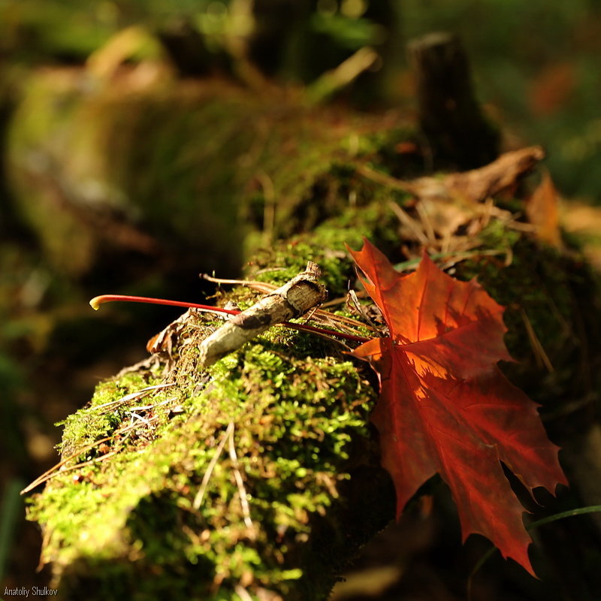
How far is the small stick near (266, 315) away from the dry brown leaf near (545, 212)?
The distance is about 18.8 cm.
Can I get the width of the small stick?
About 1.0 cm across.
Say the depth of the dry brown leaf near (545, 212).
I'd say 39.9 cm.
